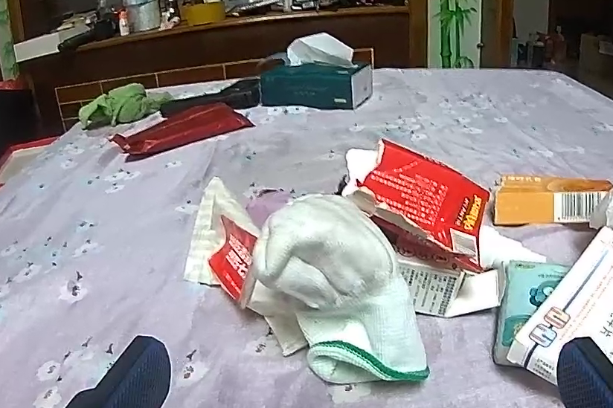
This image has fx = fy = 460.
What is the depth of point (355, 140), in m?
0.521
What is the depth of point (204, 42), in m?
1.111
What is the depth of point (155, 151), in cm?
51.1
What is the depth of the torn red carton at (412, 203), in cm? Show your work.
Physical size ≈ 8.9 cm
Opposite edges: (350, 176), (480, 233)
Size in the image = √((480 - 350)² + (233 - 176)²) = 142 px
Depth = focal length × physical size / size in the image = 460 × 8.9 / 142 = 28.8 cm
